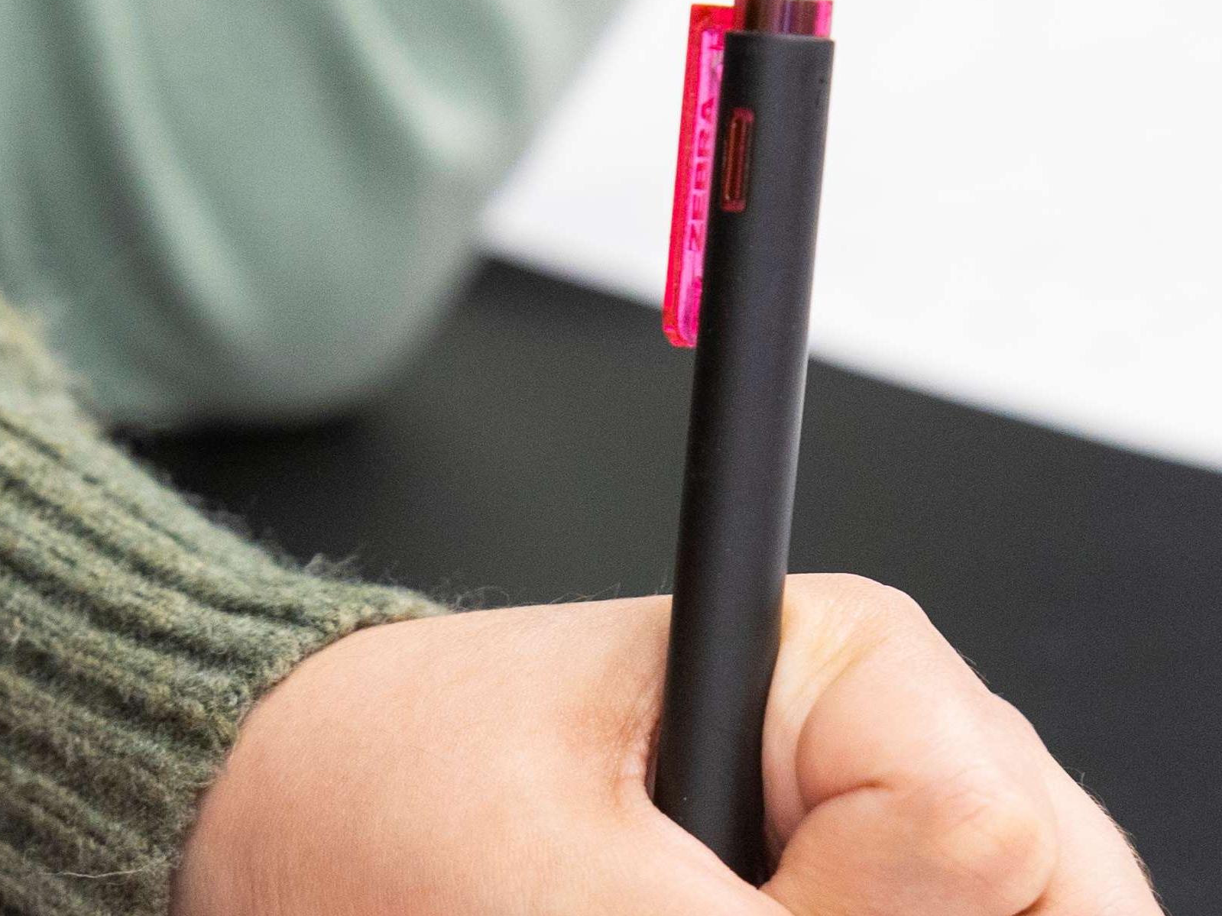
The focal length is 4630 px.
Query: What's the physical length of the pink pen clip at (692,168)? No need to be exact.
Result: Around 3 cm.
